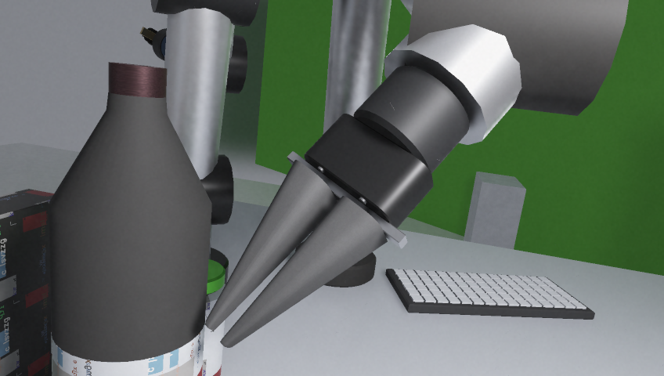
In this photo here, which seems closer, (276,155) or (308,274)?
(308,274)

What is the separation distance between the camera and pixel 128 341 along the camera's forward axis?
25.3 cm

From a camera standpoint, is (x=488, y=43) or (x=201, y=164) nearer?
(x=488, y=43)

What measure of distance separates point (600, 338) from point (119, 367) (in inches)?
26.09

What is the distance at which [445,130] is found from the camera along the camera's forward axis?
0.270 m

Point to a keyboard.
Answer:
[484,294]

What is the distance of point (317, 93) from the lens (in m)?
5.233

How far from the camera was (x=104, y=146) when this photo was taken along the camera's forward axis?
0.810ft

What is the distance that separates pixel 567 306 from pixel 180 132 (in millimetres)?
625

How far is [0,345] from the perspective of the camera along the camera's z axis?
0.383 m

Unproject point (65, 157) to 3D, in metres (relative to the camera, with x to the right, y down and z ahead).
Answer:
(-2.960, -0.335, 5.233)

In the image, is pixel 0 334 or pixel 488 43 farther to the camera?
pixel 0 334

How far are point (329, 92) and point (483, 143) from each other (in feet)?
11.340

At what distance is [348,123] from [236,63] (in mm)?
561

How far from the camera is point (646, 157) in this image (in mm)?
3096

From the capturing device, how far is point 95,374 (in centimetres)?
25.5

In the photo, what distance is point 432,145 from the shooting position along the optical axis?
0.879ft

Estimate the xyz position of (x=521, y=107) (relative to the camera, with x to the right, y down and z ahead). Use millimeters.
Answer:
(123, -52, 305)
